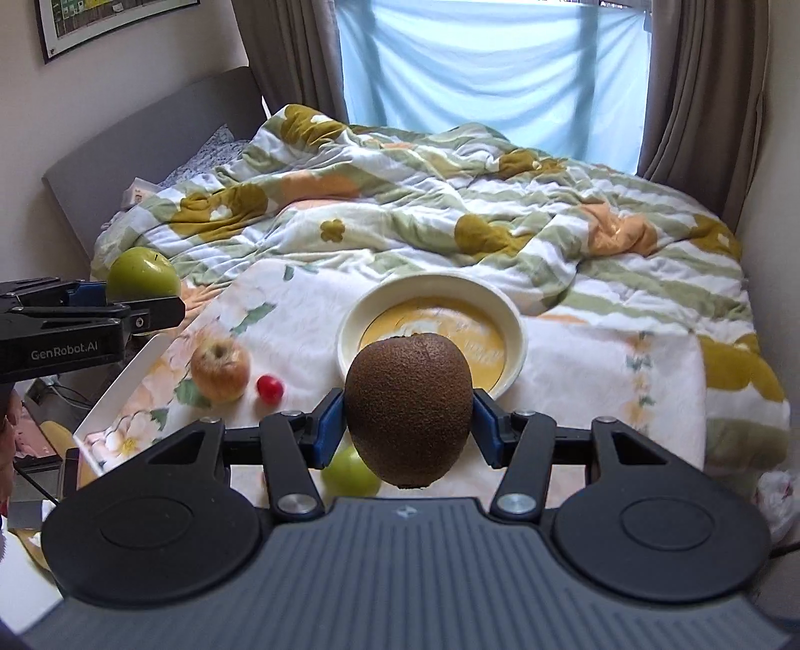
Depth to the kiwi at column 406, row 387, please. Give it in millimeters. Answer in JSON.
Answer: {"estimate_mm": 112}
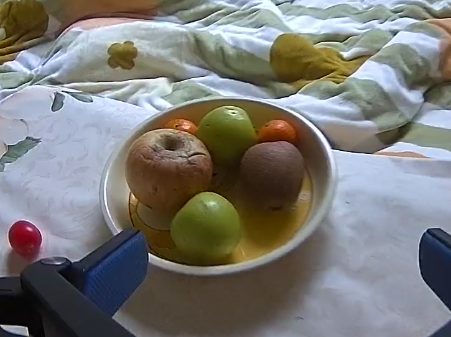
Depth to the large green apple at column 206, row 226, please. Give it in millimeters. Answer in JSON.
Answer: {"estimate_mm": 313}
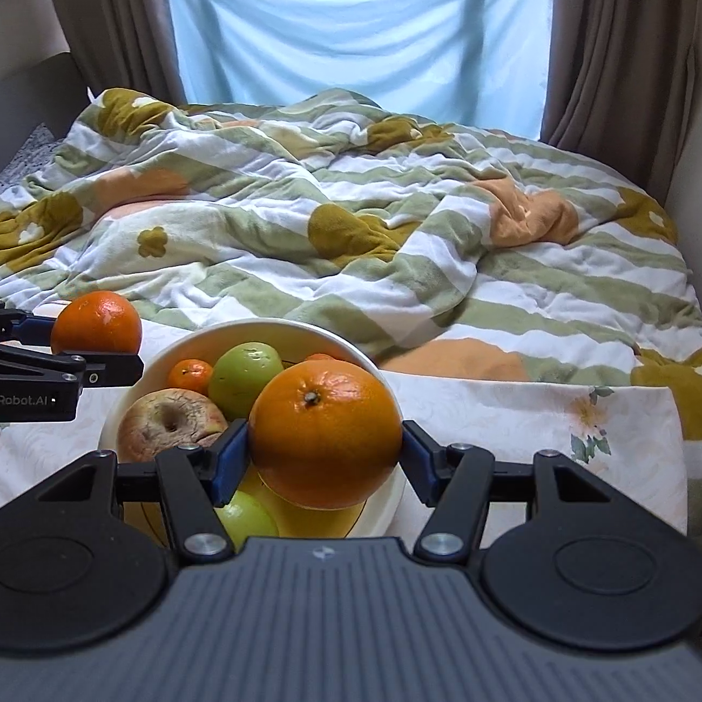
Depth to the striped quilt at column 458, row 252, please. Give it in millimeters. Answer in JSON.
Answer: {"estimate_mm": 579}
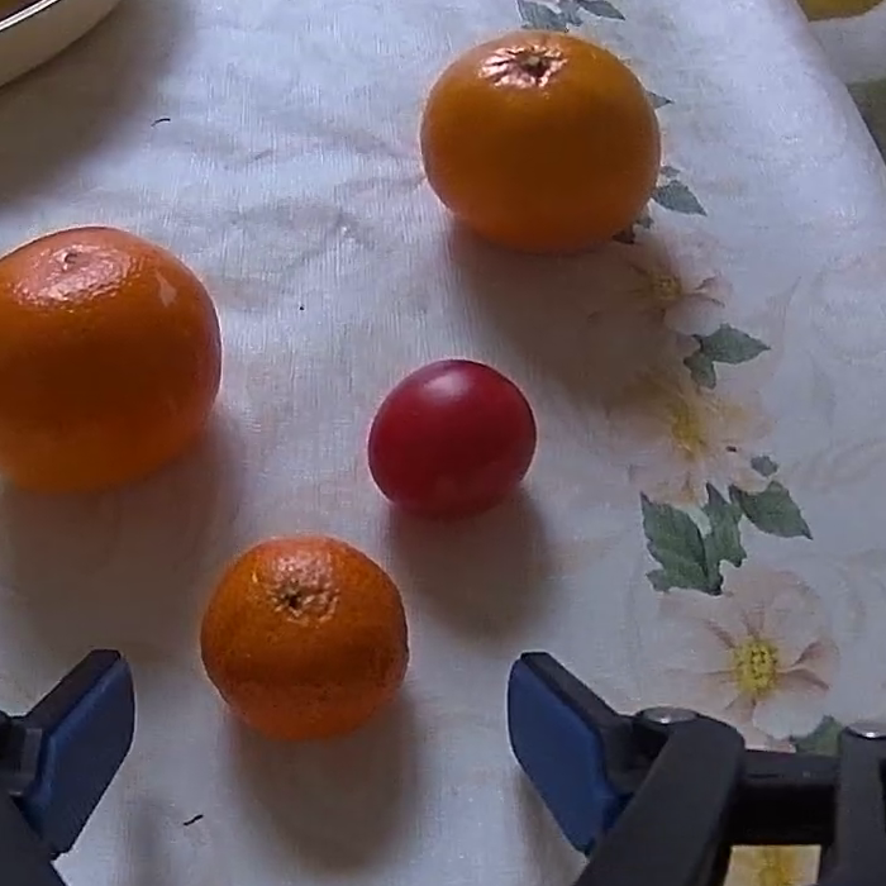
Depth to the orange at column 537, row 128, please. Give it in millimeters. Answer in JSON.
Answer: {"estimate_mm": 191}
